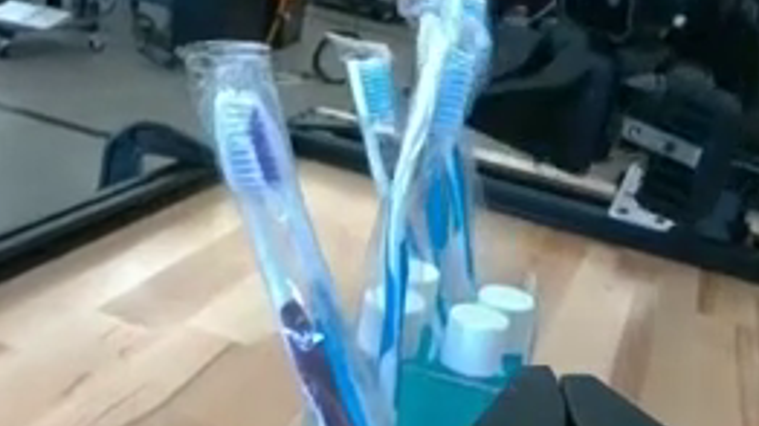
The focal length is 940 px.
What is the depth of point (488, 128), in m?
0.44
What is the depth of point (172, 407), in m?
0.44
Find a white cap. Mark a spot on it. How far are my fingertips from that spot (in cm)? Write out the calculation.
Where the fingertips would meet: at (558, 412), depth ≈ 11.0 cm
White cap: at (473, 349), depth ≈ 34.5 cm
Forward = object depth - fingertip depth = 34.5 - 11.0 = 23.5 cm
Right of the fingertips ≈ -0.9 cm
Down from the fingertips ≈ 1.8 cm
Straight-line distance = √(forward² + right² + down²) = √(23.5² + (-0.9)² + 1.8²) = 23.6 cm
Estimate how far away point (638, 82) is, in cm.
46.8
